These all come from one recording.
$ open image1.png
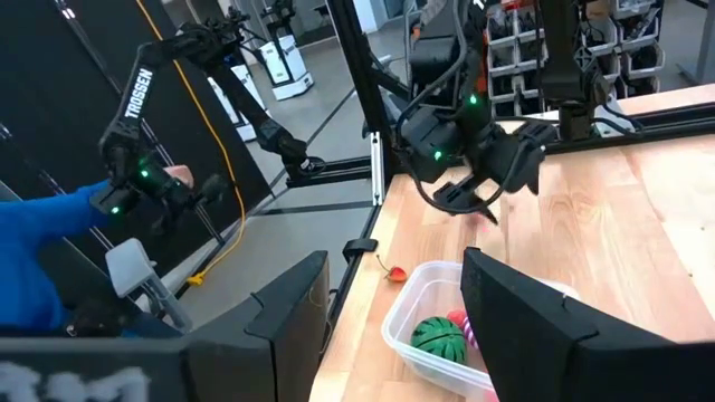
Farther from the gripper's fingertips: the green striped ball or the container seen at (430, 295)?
container
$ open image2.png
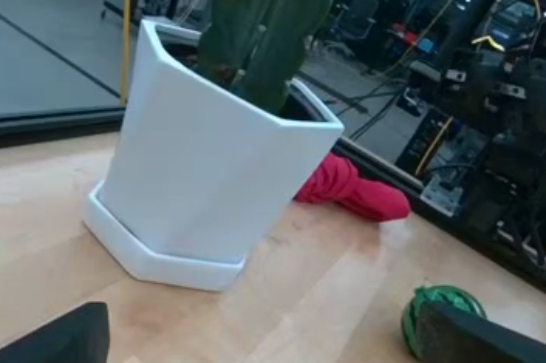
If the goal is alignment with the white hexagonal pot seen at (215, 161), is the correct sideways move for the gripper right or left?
left
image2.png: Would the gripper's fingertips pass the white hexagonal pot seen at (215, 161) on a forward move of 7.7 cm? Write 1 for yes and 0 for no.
0
